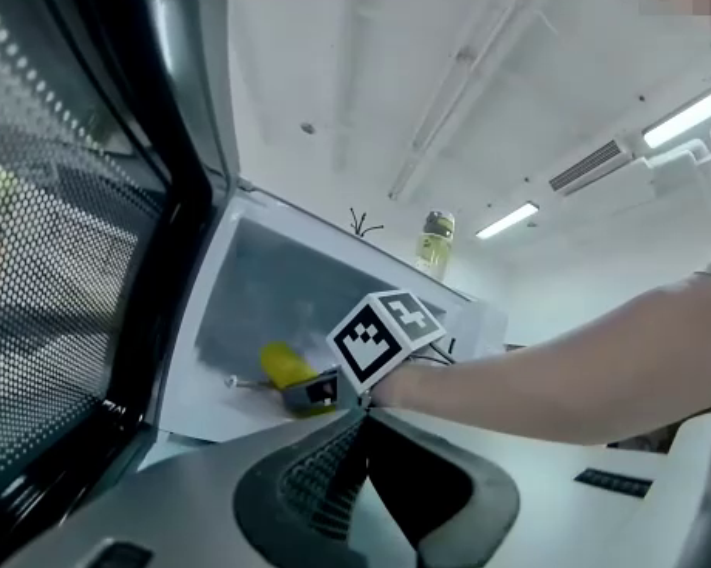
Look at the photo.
(1) Estimate, in the real 3D scene, the distance from point (x=456, y=317) to point (x=544, y=201).
Solution: 357 centimeters
(2) Could you figure out which of the yellow-green bottle located at (x=436, y=240) and point (x=456, y=317) is farther away?
Solution: the yellow-green bottle located at (x=436, y=240)
(3) Could you estimate how far point (x=370, y=297) is from the camera?
Solution: 20 centimeters
(4) Where along the depth axis is point (x=544, y=201), counting from the camera?
Solution: 262 centimeters
(5) is point (x=405, y=98) closer than 130 centimeters to the camera
Answer yes or no.
Solution: no
